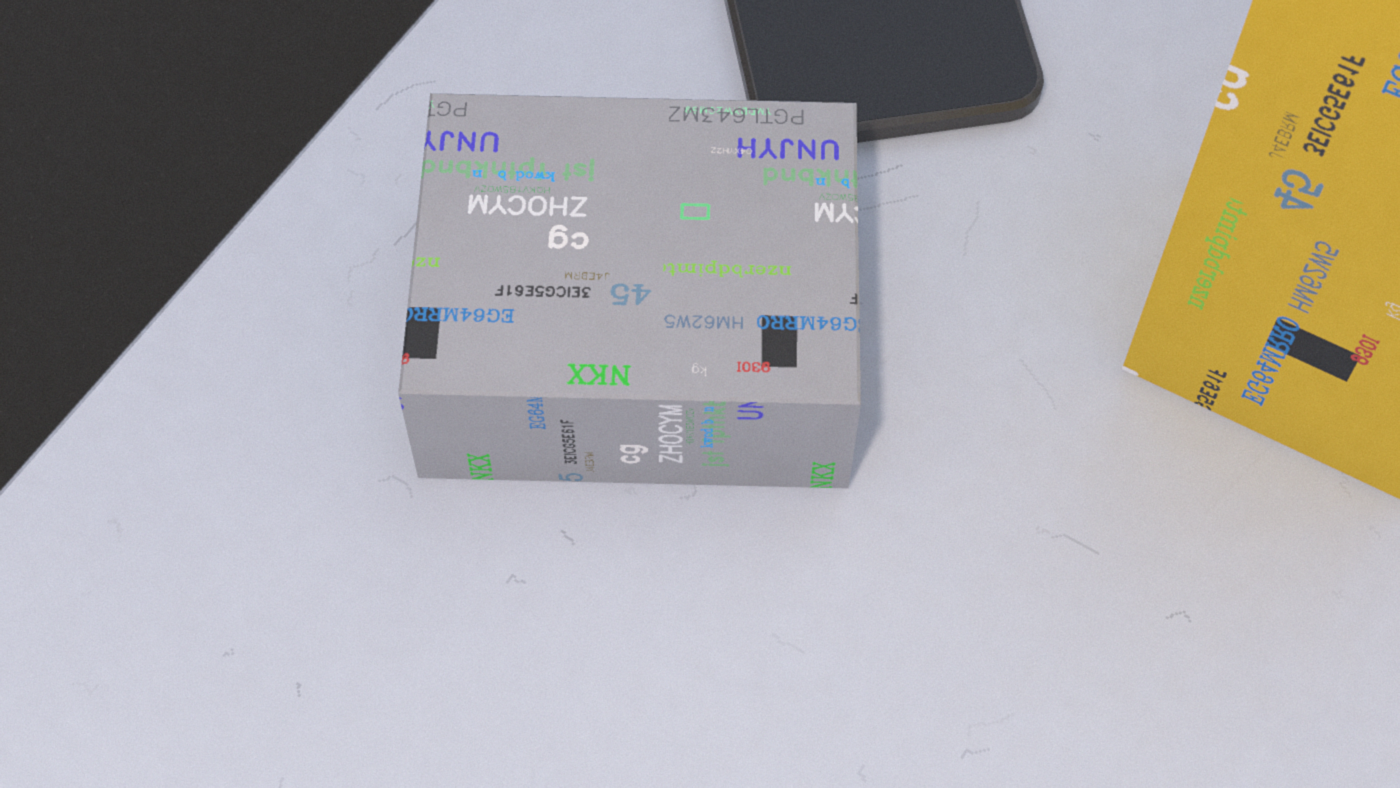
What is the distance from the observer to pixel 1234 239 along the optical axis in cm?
46.5

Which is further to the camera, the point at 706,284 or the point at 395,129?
the point at 395,129

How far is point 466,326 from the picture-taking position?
483mm

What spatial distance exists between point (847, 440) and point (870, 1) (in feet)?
0.47

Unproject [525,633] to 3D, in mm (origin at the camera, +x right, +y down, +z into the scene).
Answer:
(-40, 55, 493)

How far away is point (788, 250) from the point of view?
0.49 meters

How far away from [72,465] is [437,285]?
0.10 metres

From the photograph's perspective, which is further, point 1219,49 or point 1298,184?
point 1219,49

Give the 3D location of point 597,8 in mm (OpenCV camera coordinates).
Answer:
(-28, -104, 582)

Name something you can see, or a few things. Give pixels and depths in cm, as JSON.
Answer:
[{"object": "box", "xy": [635, 292], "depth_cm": 48.8}]

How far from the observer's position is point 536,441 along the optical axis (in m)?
0.49

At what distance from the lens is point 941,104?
1.828 ft

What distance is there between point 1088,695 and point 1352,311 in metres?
0.10

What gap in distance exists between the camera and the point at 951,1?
22.60 inches

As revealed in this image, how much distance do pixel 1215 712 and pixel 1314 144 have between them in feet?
0.44

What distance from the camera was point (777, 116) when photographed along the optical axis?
20.18 inches

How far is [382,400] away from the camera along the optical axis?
0.52 metres

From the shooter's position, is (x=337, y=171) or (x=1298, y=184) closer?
(x=1298, y=184)
